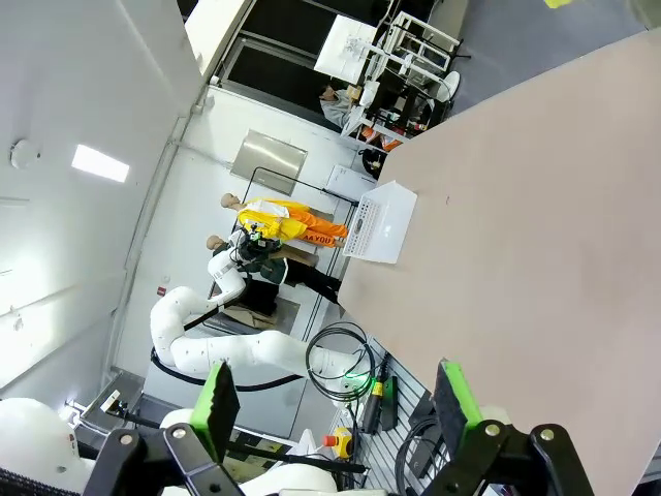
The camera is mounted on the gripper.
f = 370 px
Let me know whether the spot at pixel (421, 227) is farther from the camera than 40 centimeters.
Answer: yep
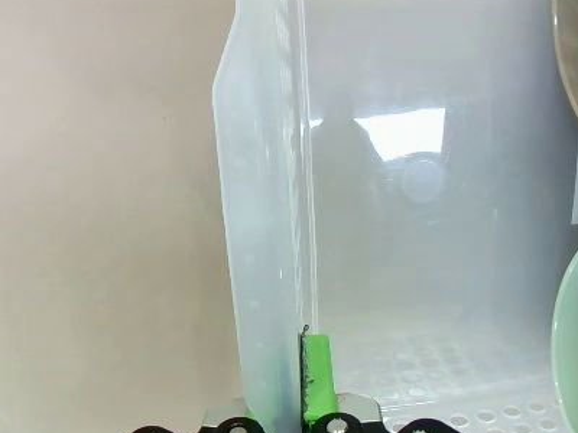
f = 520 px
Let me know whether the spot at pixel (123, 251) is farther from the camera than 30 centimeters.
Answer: nope
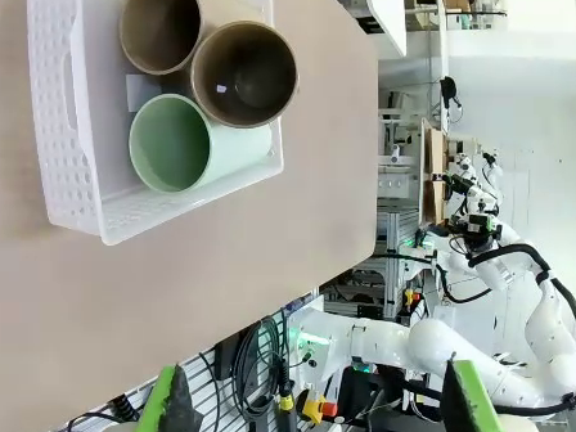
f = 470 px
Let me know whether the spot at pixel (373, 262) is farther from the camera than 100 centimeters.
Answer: yep
